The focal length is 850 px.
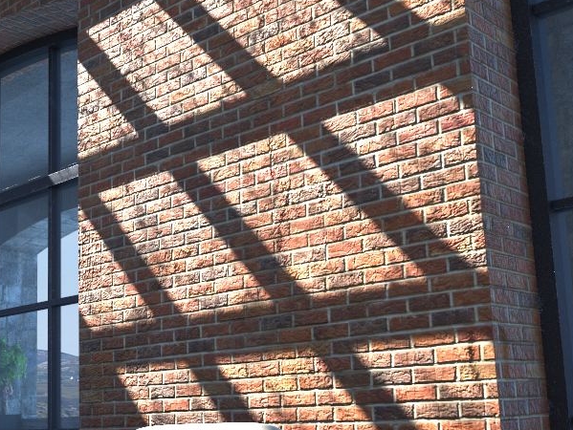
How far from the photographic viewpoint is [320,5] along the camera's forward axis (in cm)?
371

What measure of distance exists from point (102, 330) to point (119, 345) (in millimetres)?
162

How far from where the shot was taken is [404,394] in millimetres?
3157

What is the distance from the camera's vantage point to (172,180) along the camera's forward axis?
4.19m

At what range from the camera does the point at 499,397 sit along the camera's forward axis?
2916mm

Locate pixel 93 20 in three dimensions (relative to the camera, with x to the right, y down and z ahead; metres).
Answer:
(-1.09, -1.10, 4.83)

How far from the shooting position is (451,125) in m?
3.20

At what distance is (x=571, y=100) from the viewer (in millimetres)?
3412

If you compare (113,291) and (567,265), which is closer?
(567,265)

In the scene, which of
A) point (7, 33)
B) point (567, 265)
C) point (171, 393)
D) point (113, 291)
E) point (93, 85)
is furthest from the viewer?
point (7, 33)

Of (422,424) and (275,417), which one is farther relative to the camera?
(275,417)

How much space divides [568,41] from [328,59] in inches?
38.0

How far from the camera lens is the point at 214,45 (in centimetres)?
413

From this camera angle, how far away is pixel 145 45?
4483 mm

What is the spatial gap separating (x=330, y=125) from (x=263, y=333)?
3.08ft

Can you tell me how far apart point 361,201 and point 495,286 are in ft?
2.18

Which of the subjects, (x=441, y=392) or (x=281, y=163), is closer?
(x=441, y=392)

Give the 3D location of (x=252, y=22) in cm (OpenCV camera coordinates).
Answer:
(-16, -89, 398)

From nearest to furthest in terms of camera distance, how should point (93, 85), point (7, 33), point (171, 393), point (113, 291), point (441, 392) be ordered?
1. point (441, 392)
2. point (171, 393)
3. point (113, 291)
4. point (93, 85)
5. point (7, 33)

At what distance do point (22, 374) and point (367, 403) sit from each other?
3.24m

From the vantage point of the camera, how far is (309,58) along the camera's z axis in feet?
12.2

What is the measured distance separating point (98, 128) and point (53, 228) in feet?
4.05

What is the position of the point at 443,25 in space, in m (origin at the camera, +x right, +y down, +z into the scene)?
(0.60, -0.72, 3.29)
